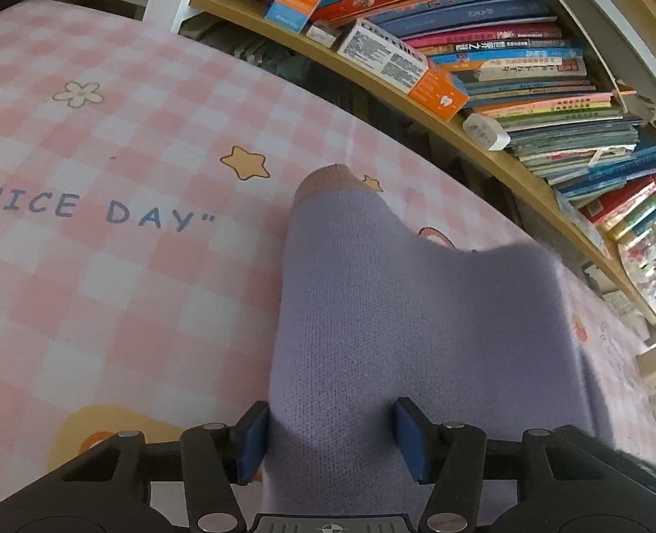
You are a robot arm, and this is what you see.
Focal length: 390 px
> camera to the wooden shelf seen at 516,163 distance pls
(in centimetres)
Around 46.1 centimetres.
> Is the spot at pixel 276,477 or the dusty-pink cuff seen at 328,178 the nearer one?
The spot at pixel 276,477.
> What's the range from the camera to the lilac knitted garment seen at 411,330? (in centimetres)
Around 16.4 centimetres.
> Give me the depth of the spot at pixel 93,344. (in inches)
Around 5.7 inches.
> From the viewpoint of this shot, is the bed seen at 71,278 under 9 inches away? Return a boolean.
True
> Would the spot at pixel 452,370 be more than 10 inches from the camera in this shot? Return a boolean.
False
